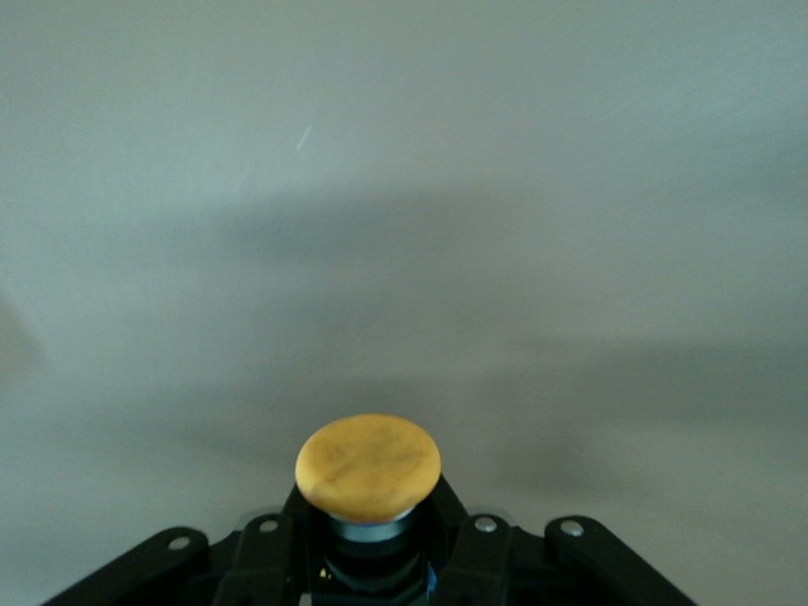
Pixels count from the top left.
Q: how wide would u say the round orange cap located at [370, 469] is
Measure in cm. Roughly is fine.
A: It's about 4 centimetres across.
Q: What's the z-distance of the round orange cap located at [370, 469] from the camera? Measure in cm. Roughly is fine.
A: The depth is 13 centimetres.
